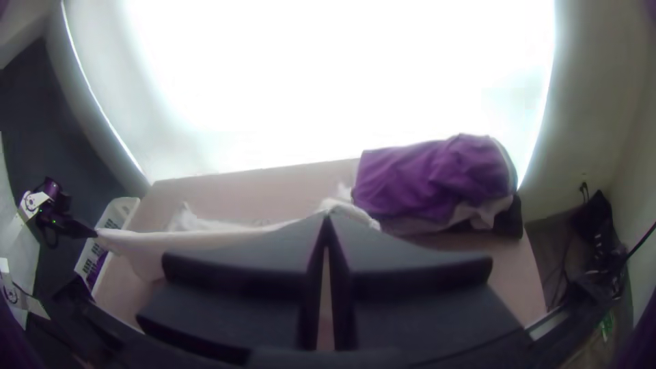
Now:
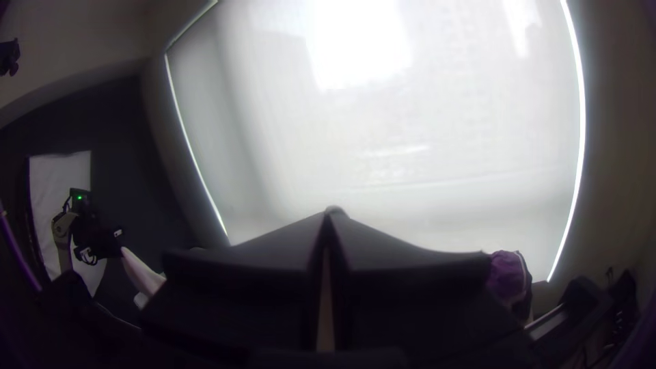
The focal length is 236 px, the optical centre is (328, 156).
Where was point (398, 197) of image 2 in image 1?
[304, 77]
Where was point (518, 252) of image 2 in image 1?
[488, 136]
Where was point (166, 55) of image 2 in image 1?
[63, 5]
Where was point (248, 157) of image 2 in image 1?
[136, 74]
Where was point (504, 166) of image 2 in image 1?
[448, 27]
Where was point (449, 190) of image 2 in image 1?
[373, 61]
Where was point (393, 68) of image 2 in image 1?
out of view
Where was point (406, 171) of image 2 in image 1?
[309, 40]
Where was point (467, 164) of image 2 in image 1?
[393, 22]
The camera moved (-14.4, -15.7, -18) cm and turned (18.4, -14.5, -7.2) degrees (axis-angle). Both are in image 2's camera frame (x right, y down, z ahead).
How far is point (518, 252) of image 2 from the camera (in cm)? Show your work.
In image 1: (488, 136)
Lens distortion: too large to triangulate
Depth: about 45.7 cm
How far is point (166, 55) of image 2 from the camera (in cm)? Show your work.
In image 1: (63, 5)
Lens distortion: too large to triangulate
Depth: about 109.8 cm
